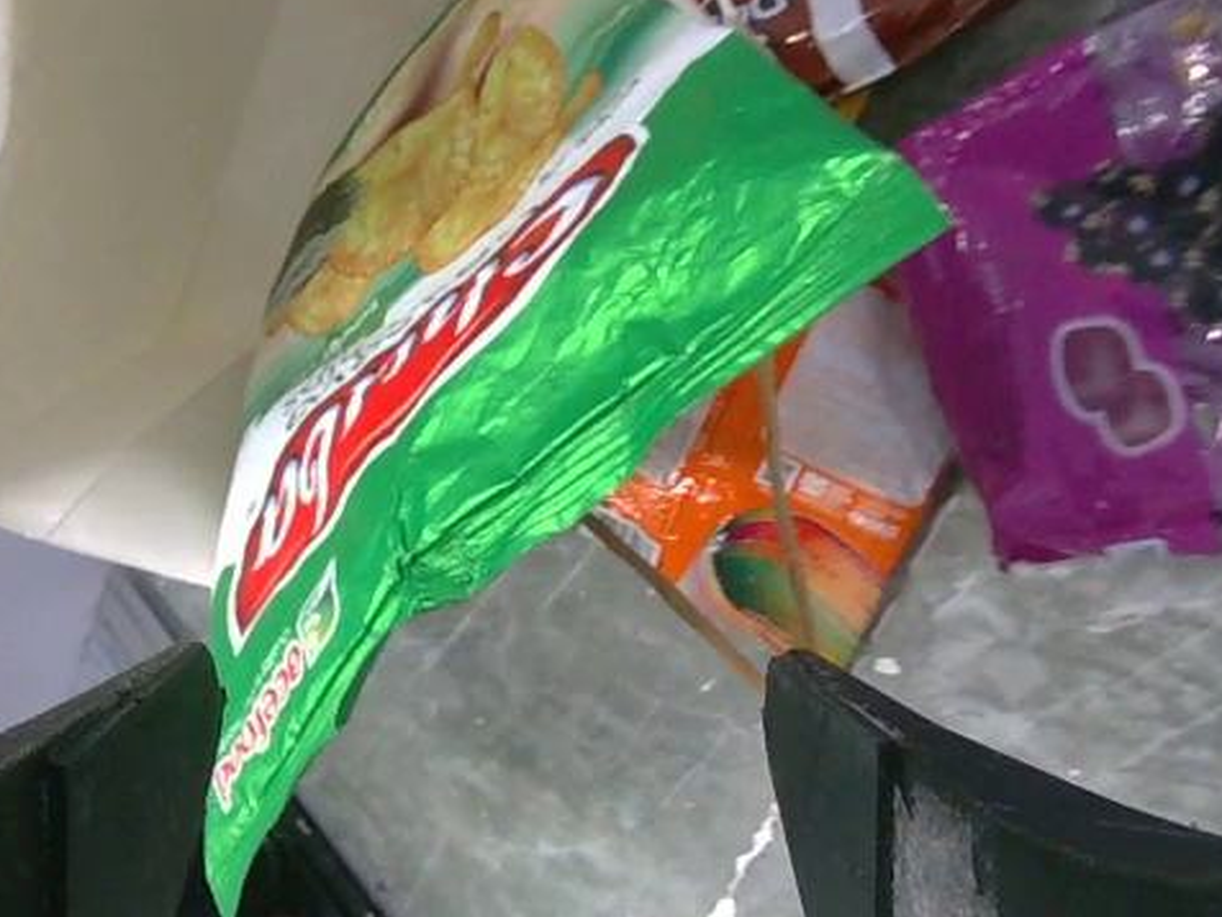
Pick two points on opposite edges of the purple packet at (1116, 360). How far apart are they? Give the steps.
Physical span ≈ 13.8 cm
Edge pixels: (1116, 21), (1116, 548)
Apparent span = 548 − 21 = 527 px
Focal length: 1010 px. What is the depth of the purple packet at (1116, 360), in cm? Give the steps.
Depth = focal length × physical span / apparent span = 1010 × 13.8 / 527 = 26.4 cm
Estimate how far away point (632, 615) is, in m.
0.432
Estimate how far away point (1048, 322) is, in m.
0.267
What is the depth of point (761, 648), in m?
0.385
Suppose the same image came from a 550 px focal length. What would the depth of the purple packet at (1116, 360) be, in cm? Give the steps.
Depth = focal length × physical span / apparent span = 550 × 13.8 / 527 = 14.4 cm
